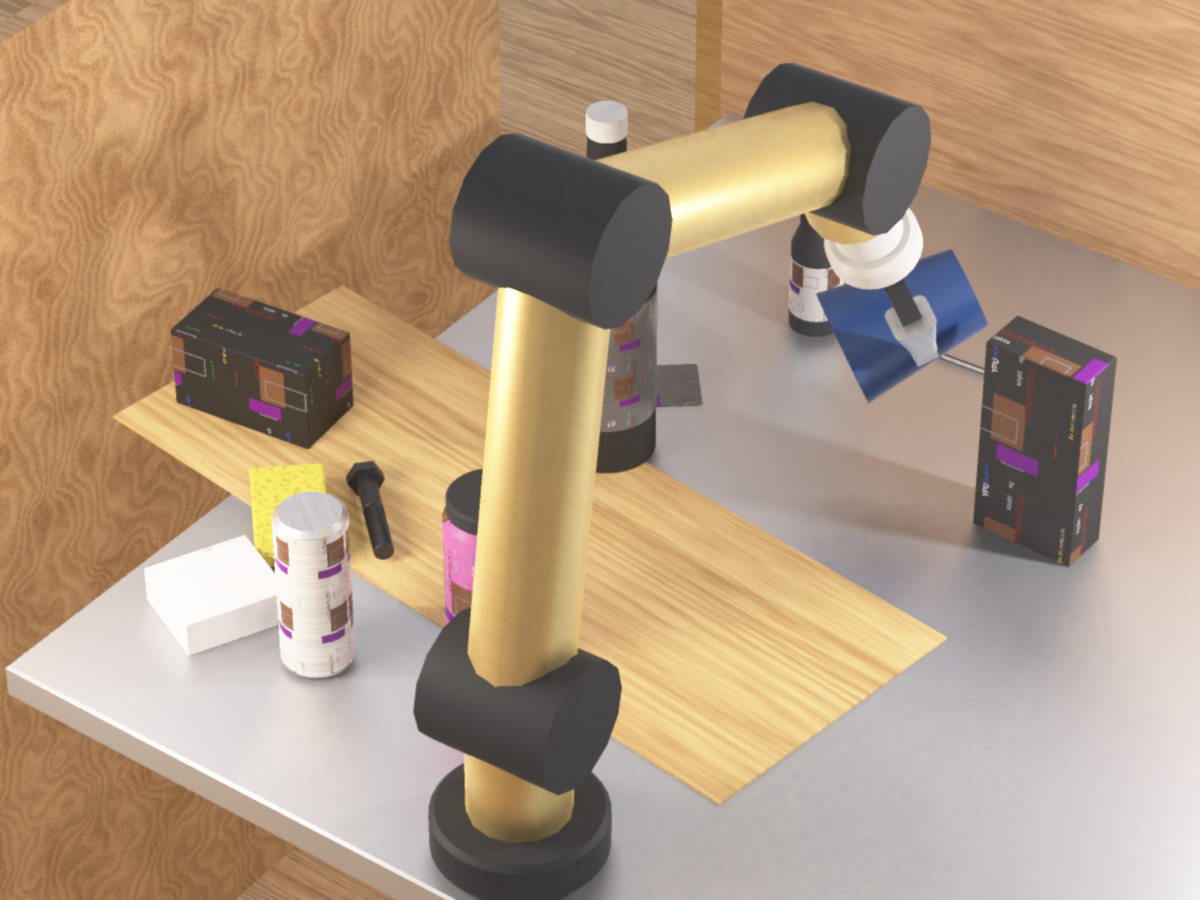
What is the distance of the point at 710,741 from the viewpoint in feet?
8.895

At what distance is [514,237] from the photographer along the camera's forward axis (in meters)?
2.343

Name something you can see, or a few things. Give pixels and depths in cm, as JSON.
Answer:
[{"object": "box", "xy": [1043, 440], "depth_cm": 281.7}]

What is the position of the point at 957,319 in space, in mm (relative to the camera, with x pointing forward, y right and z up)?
(2859, 263, 96)

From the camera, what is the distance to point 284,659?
9.083 ft

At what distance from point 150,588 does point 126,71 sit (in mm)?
483

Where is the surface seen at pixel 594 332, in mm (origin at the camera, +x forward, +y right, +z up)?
(2387, -3, 72)

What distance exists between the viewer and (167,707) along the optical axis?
274.2cm

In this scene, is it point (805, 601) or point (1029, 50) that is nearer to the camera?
point (805, 601)

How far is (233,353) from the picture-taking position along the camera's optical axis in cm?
295.8

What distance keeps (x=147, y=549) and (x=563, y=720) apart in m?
0.934

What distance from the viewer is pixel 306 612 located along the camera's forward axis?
272.5 centimetres

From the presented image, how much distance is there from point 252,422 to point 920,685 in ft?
1.896

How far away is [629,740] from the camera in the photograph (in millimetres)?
2712

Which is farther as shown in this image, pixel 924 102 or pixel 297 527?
pixel 924 102

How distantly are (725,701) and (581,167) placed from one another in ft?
1.754

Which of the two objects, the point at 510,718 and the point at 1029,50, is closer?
the point at 510,718

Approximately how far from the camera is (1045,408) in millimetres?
2800
